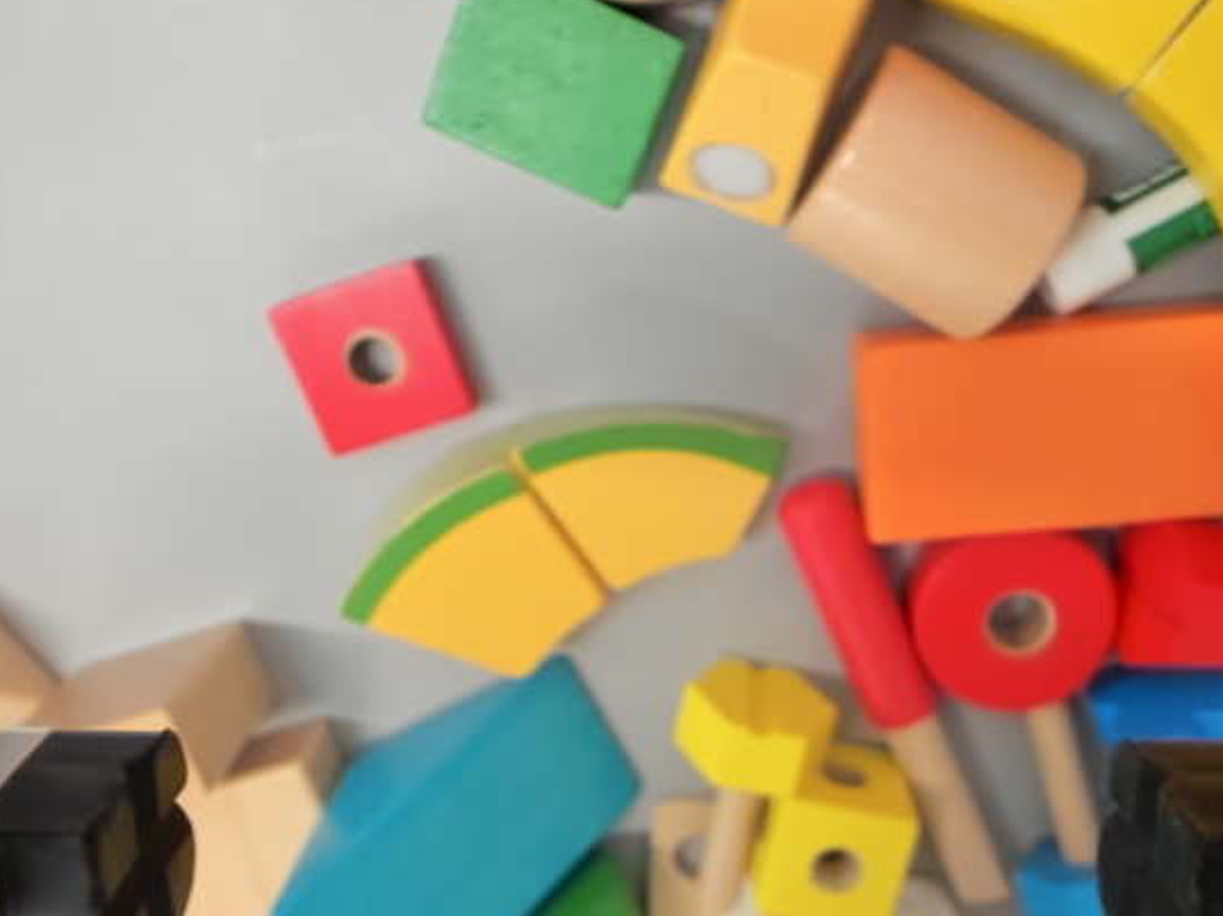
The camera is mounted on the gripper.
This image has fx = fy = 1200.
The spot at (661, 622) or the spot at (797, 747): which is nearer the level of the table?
The one that's lower is the spot at (661, 622).
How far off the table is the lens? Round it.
The camera is 10 inches above the table.
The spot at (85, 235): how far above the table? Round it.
Relative to the table, the height of the spot at (85, 235) is 0 inches.
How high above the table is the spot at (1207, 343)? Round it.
Measured up from the table, the spot at (1207, 343) is at 1 inch.
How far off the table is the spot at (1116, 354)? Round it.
Measured up from the table, the spot at (1116, 354) is at 1 inch.
